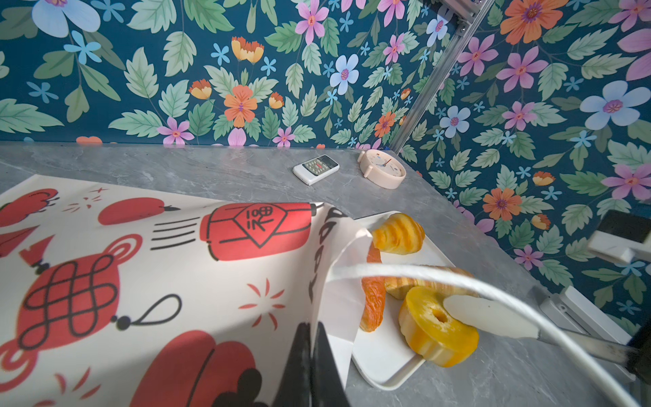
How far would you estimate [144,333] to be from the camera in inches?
4.58

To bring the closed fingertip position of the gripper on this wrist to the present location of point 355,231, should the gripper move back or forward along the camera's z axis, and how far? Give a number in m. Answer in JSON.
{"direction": "forward", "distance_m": 0.022}

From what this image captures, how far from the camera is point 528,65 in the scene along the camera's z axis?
565 mm

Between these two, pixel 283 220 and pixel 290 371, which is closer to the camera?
pixel 290 371

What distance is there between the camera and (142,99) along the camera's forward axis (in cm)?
39.3

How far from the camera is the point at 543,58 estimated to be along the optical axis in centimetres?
54.2

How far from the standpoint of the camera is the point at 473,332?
279mm

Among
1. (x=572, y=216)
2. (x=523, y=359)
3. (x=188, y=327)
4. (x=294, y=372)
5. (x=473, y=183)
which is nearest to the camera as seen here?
(x=294, y=372)

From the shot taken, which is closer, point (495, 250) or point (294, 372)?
point (294, 372)

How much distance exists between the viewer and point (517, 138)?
1.961ft

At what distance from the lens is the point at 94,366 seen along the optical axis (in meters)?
0.11

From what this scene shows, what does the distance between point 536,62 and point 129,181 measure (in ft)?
2.96

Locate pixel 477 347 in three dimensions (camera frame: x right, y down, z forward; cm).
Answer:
(25.7, 20.5, 35.1)

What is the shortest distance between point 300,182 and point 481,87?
59.7 cm

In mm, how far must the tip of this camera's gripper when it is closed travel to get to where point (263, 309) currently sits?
40

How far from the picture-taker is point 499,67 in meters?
0.61

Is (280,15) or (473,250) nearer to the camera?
(280,15)

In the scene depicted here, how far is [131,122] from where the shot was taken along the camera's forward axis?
0.41m

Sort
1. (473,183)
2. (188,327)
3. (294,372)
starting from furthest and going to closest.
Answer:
(473,183) → (188,327) → (294,372)

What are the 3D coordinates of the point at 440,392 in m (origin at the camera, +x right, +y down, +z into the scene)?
(0.161, 0.218, 0.284)

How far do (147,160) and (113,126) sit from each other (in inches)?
3.52

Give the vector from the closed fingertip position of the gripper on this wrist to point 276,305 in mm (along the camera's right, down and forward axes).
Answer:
(-19, 0, 30)

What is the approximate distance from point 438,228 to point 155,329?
23.37 inches

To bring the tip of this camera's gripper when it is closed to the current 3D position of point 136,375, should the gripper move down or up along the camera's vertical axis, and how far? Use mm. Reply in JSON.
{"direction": "down", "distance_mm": 27}

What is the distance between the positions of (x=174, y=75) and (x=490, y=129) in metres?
0.79

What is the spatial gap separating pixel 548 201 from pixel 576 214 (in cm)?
5.4

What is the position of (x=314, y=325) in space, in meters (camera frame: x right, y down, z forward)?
(0.000, 0.043, 0.088)
